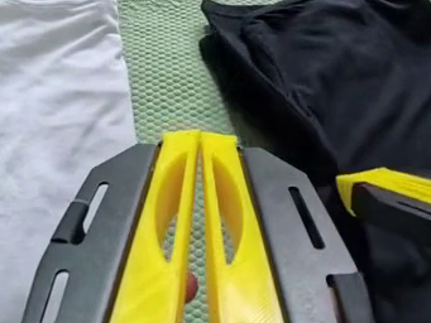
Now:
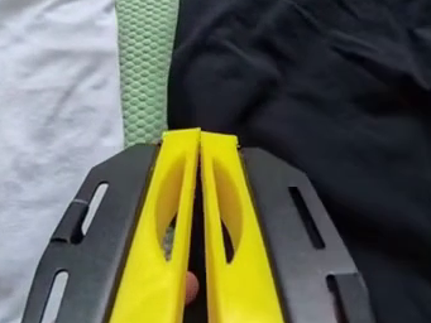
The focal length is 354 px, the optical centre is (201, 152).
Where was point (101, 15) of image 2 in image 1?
[113, 62]
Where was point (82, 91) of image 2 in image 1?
[102, 126]
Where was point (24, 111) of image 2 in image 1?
[49, 145]
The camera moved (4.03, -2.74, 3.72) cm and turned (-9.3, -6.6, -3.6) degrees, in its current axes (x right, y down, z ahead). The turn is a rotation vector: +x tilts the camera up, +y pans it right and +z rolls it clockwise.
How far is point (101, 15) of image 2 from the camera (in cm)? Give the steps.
Same point in image 1: (113, 62)
Lens distortion: too large to triangulate
Depth ≈ 25.6 cm
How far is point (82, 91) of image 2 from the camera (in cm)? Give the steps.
Same point in image 1: (102, 126)
Lens distortion: too large to triangulate
Depth ≈ 24.3 cm
